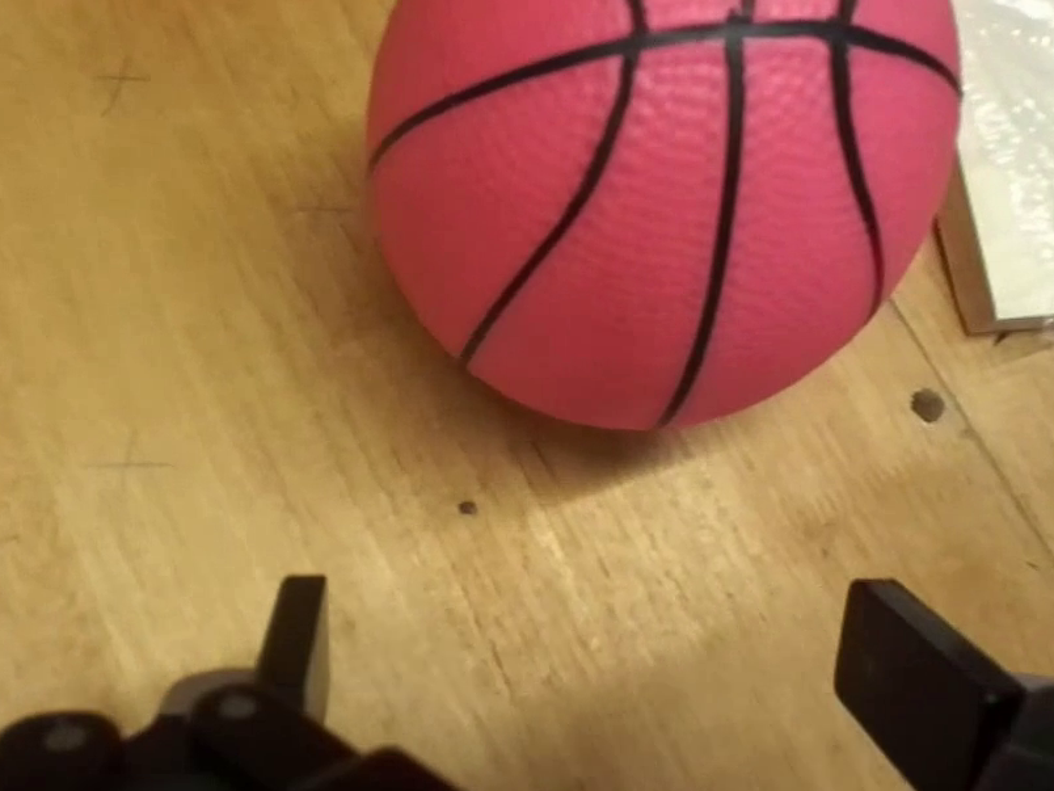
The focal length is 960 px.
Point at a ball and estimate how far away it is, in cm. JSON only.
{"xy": [661, 162], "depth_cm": 15.4}
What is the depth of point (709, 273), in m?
0.164
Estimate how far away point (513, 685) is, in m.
0.227
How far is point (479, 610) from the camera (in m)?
0.231
